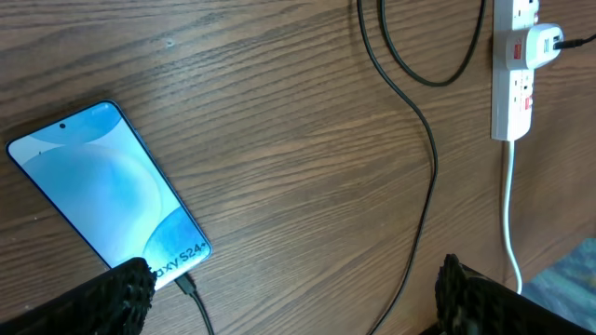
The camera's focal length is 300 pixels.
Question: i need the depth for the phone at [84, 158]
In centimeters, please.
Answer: Around 21.9 cm

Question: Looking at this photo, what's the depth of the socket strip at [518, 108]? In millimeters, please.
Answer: Around 420 mm

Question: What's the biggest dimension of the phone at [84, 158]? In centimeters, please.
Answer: Around 15.5 cm

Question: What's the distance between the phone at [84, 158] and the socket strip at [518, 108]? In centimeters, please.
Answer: Around 51.2 cm

